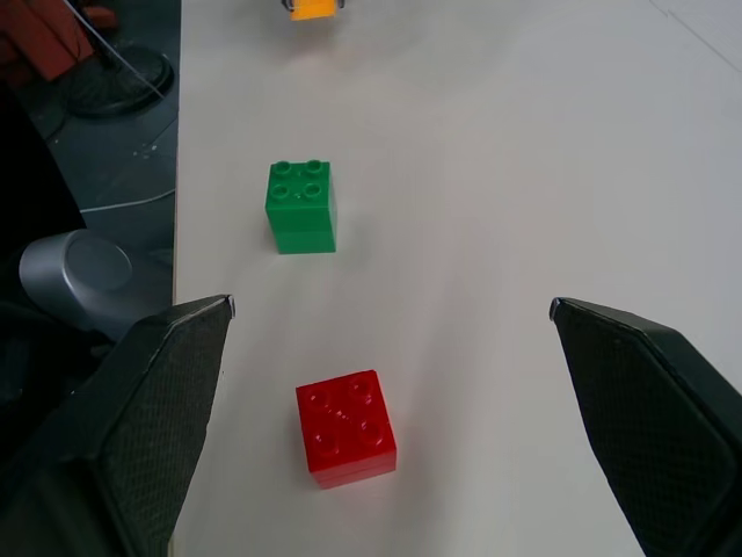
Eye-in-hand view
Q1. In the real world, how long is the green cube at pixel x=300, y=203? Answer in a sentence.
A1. Along its longest axis, the green cube at pixel x=300, y=203 measures 0.046 m.

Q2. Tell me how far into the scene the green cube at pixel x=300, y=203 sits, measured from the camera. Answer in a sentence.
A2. The green cube at pixel x=300, y=203 is at a depth of 0.214 m.

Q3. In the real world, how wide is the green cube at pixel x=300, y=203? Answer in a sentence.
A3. From the image, the width of the green cube at pixel x=300, y=203 is estimated at 0.031 m.

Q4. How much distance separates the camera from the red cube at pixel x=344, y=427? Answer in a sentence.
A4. The red cube at pixel x=344, y=427 appears at a camera distance of 0.159 m.

